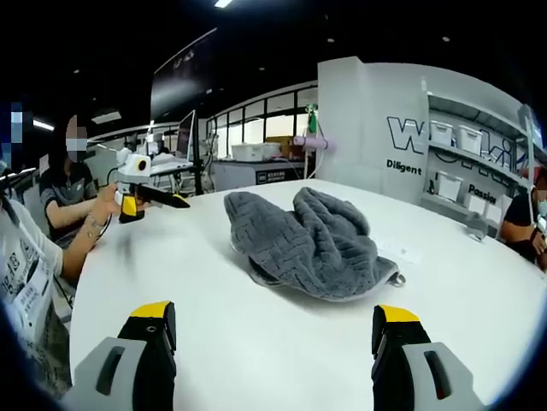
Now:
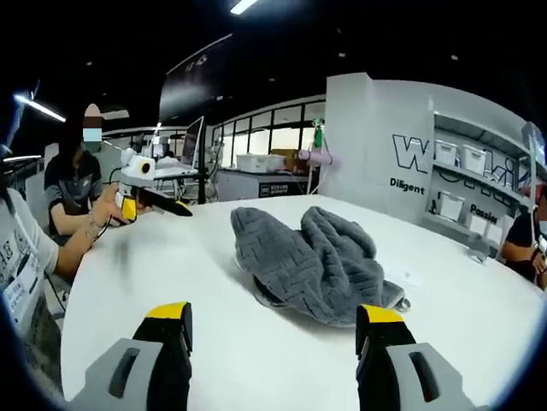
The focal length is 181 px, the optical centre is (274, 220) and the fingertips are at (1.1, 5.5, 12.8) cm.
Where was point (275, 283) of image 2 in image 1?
[269, 261]
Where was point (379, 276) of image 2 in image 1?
[371, 250]
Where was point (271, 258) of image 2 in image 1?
[264, 238]
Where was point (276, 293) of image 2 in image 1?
[270, 271]
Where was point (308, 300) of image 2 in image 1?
[300, 276]
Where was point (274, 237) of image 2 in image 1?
[266, 217]
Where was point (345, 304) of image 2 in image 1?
[336, 277]
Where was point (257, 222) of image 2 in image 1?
[248, 204]
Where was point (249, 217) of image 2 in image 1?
[241, 200]
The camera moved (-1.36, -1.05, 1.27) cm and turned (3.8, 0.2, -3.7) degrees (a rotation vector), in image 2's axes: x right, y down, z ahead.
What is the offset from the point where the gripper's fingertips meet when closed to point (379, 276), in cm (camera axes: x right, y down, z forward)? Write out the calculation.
In image 1: (371, 250)
Lens distortion: too large to triangulate
Estimated depth: about 21.9 cm
Right of the camera: about 15.1 cm
Down from the camera: about 8.0 cm
From the fingertips = (right, down, depth) - fingertips = (15.1, 8.0, 21.9) - (1.1, 5.5, 12.8) = (14.0, 2.5, 9.1) cm
Would the fingertips close on that exact spot? no
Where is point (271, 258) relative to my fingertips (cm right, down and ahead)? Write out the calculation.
In image 1: (264, 238)
Lens distortion: small
Without the rotation = (264, 238) rotated by (-3.8, -0.2, 3.7) degrees = (262, 250)
Shift in x = 262 - 271 = -9 px, too small to triangulate
Estimated depth: about 24.3 cm
Right of the camera = (x - centre x) * depth / focal length = (271 - 274) * 24.3 / 181 = -0.4 cm
Down from the camera = (y - centre y) * depth / focal length = (258 - 220) * 24.3 / 181 = 5.1 cm
From the fingertips = (right, down, depth) - fingertips = (-0.4, 5.1, 24.3) - (1.1, 5.5, 12.8) = (-1.5, -0.4, 11.5) cm
Would the fingertips close on that exact spot? no
